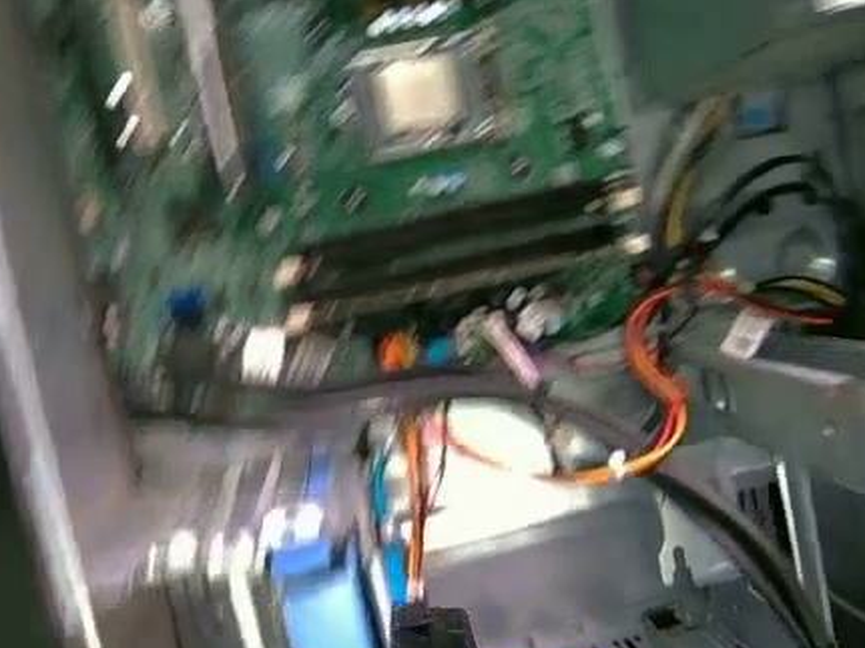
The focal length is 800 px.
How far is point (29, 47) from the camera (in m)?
0.335
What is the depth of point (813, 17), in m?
0.225
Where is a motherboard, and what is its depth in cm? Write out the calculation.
Location: (332, 55)
Opposite edges: (61, 112), (611, 64)
Size in pixels = √((611 − 61)² + (112 − 64)²) = 552 px
Physical size ≈ 24.5 cm
Distance from the camera = focal length × physical size ÷ size in pixels = 800 × 24.5 ÷ 552 = 35.5 cm
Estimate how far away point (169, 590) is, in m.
0.369
